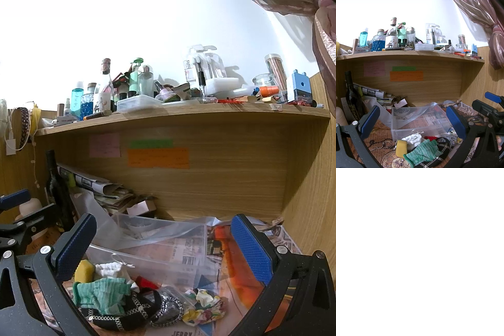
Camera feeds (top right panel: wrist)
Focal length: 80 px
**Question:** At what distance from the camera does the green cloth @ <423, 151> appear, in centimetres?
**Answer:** About 17.0 centimetres.

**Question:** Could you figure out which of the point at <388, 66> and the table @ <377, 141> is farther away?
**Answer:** The point at <388, 66>.

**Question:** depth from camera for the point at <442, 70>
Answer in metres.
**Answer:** About 0.523 metres.

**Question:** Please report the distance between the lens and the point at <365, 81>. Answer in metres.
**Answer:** About 0.423 metres.

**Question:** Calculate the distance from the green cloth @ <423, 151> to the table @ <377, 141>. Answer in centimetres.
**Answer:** About 19.8 centimetres.

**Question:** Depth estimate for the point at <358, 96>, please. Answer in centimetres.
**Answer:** About 25.3 centimetres.

